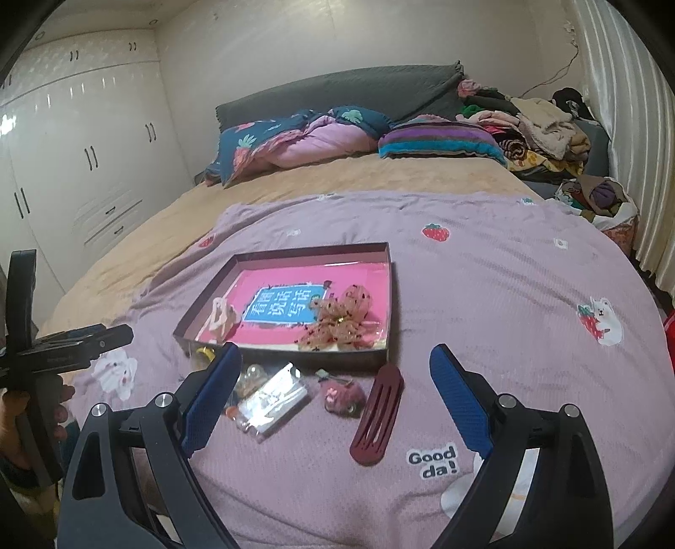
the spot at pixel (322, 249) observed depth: 0.458 meters
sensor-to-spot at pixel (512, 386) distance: 0.210 meters
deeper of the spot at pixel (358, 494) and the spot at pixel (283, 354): the spot at pixel (283, 354)
